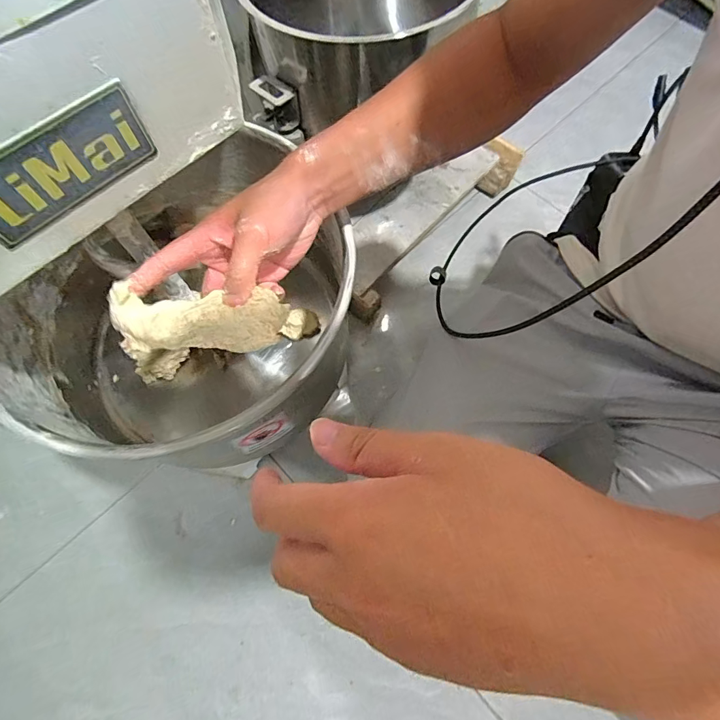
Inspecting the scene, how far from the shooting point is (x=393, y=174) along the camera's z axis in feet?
1.195

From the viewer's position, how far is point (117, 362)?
596 mm

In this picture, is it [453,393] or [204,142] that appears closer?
[204,142]

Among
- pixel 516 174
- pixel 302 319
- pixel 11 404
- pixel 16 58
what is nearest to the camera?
pixel 16 58

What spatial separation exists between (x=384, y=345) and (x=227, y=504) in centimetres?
41.1

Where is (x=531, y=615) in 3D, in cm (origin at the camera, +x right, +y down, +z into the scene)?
(4.5, 6.7, 10.9)

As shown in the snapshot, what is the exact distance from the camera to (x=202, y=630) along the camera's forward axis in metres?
0.641

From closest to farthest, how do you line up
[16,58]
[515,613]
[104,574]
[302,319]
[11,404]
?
[515,613] < [16,58] < [11,404] < [302,319] < [104,574]

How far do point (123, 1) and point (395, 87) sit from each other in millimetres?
201

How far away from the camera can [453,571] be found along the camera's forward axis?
119mm

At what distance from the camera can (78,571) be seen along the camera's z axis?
0.675 meters

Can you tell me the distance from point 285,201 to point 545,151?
35.36 inches

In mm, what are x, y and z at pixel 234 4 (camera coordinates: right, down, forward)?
(-224, -633, 737)

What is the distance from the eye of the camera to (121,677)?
619 mm

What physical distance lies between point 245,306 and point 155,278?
0.262ft

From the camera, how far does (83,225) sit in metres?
0.302

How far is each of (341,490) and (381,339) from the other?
697 mm

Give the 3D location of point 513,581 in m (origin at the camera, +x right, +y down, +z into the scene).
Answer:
(0.042, 0.060, 0.112)

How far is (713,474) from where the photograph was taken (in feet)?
0.869

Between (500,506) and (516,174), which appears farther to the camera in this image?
(516,174)

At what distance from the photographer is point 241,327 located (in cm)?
30.2

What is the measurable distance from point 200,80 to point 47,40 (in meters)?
0.099

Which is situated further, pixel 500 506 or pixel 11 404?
pixel 11 404
